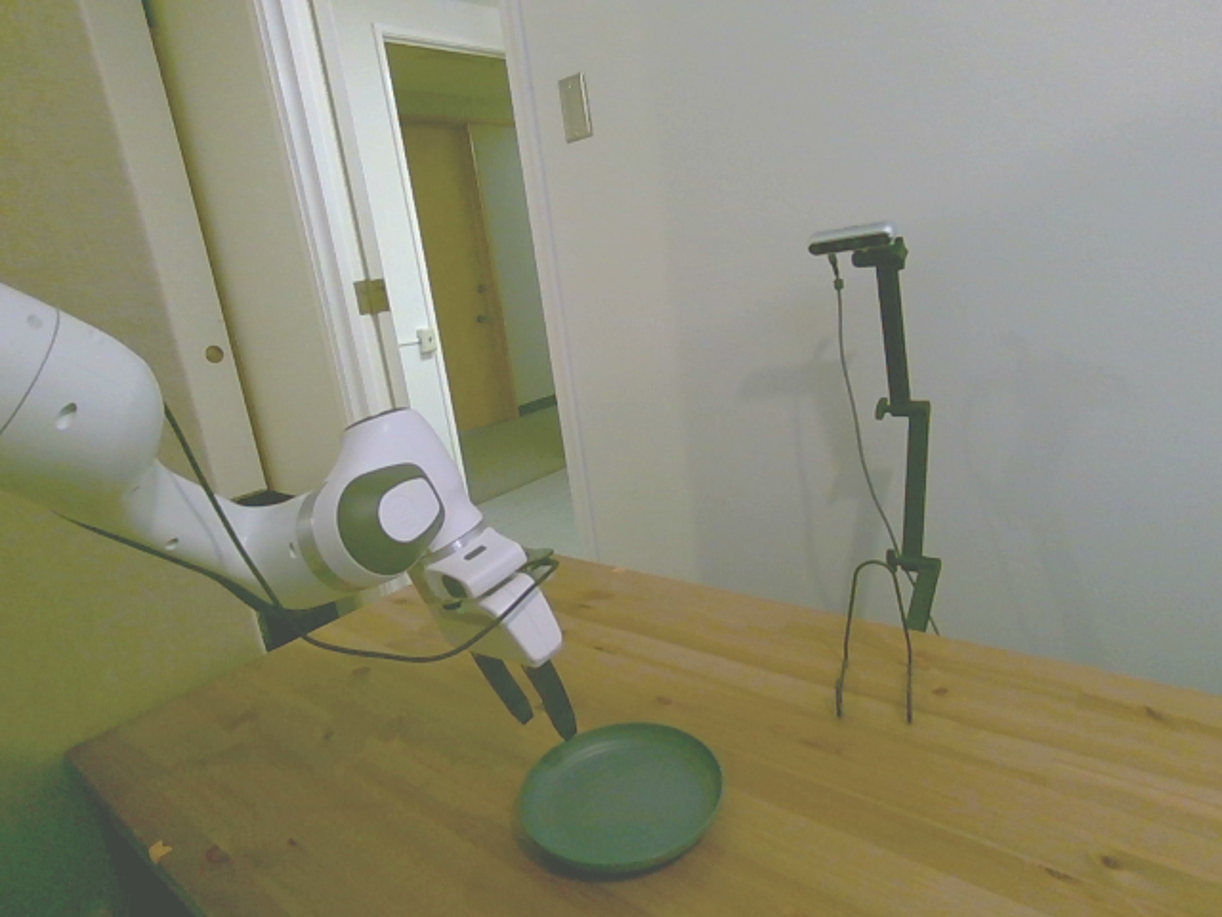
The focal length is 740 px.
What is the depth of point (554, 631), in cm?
65.8
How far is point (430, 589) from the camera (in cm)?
68.2
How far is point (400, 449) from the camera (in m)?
0.649
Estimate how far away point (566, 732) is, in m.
0.712
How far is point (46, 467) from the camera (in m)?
0.419
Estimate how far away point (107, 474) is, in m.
0.443
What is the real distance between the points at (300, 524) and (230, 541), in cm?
6.5
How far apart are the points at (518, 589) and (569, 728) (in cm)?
16.4
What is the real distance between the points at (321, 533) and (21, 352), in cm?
23.4
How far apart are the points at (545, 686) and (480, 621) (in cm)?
8.6
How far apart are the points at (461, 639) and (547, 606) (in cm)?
15.4
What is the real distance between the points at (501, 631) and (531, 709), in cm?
16.6
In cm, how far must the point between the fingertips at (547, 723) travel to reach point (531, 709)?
4.1
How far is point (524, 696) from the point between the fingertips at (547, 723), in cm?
4.5
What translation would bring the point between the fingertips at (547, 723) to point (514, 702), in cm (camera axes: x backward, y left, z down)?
-2.5, 3.6, -1.3
